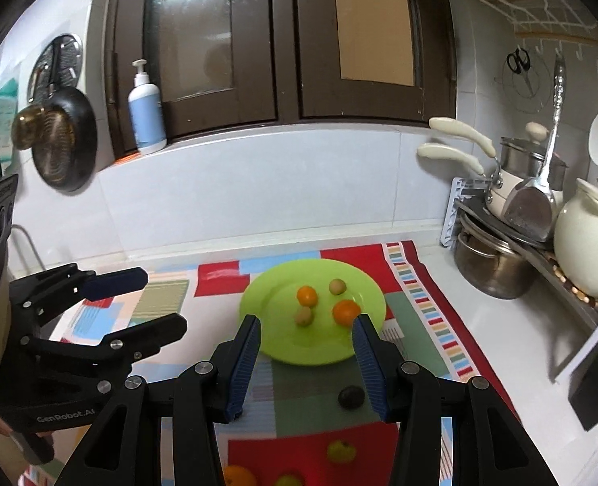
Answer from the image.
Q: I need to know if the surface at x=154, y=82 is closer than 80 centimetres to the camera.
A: Yep.
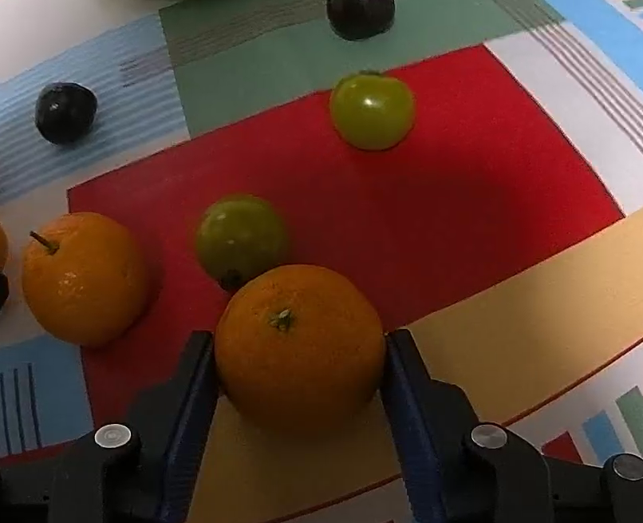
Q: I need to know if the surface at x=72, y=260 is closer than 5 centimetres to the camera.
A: Nope.
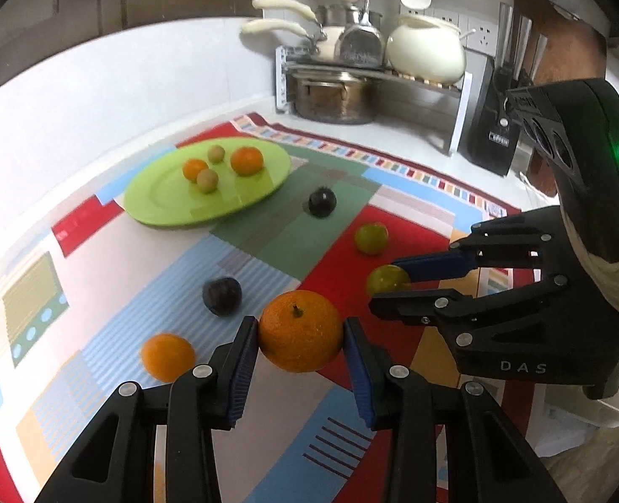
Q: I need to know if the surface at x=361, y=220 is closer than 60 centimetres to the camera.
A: Yep.
